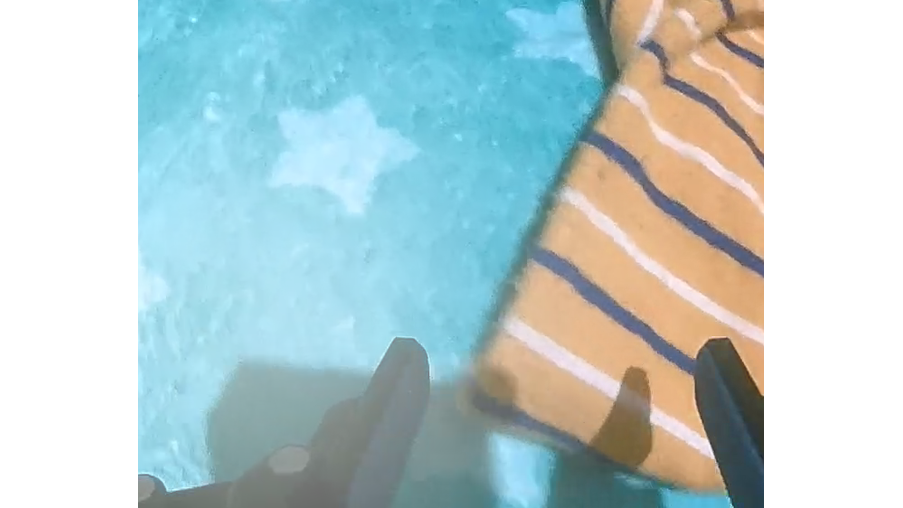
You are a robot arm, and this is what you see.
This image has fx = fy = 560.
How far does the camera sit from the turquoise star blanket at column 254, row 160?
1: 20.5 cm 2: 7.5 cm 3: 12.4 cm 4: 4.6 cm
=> 1
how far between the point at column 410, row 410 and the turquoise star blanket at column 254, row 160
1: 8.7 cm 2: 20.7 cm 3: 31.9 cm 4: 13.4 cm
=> 4
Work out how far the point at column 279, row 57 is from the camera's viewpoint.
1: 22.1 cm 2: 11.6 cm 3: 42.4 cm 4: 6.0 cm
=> 1
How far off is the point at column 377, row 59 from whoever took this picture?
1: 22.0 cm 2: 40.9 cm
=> 1
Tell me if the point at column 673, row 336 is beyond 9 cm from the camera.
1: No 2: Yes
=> 2
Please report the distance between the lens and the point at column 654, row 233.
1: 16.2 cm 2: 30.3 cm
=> 1
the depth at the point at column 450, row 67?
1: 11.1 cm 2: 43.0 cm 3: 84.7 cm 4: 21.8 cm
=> 4
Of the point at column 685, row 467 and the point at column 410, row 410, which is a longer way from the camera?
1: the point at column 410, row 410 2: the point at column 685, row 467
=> 2
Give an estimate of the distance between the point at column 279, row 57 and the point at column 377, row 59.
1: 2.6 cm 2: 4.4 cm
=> 2
